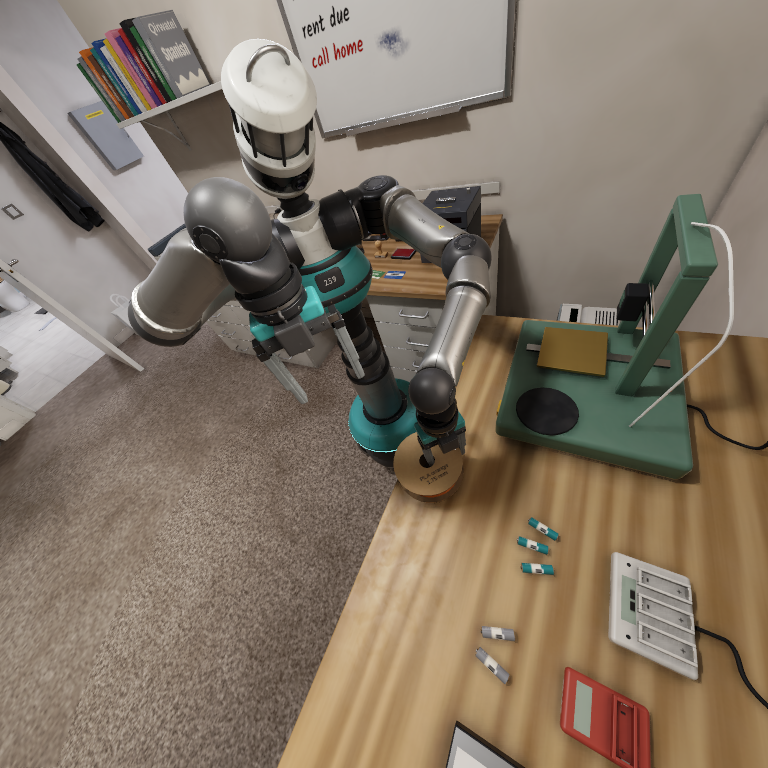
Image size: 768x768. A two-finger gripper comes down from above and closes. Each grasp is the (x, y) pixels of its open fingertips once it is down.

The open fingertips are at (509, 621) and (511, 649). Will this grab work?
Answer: Yes

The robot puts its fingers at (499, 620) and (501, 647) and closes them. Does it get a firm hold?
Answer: Yes

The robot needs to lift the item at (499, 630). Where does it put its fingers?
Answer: [[495, 618], [500, 649]]

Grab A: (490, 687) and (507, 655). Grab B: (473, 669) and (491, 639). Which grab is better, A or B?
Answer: A

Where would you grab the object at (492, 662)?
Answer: [[484, 676], [497, 650]]

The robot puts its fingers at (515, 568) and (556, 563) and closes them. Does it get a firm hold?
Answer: Yes

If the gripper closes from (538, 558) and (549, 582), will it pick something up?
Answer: Yes

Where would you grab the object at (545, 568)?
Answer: [[534, 556], [538, 582]]

